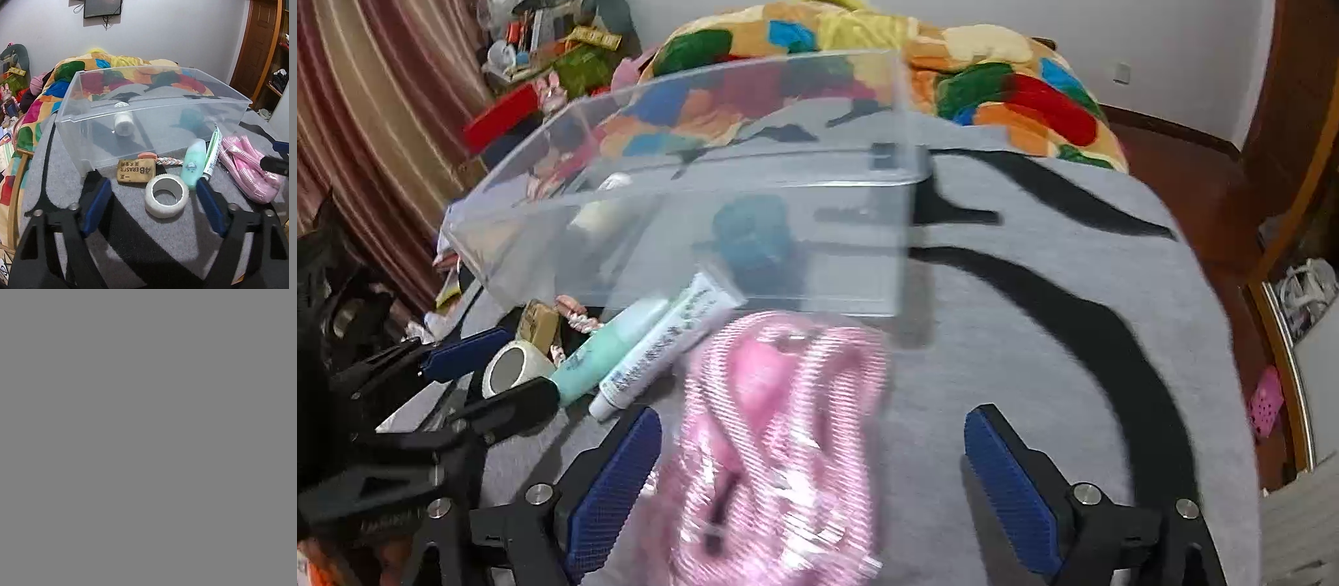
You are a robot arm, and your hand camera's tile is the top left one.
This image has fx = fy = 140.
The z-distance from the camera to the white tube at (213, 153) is 5.5 in.
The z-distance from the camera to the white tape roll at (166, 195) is 5.2 in.
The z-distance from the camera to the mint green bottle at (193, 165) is 5.2 in.
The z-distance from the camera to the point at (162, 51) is 57.1 in.
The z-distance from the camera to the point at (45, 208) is 4.2 in.
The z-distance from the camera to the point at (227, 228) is 2.1 in.
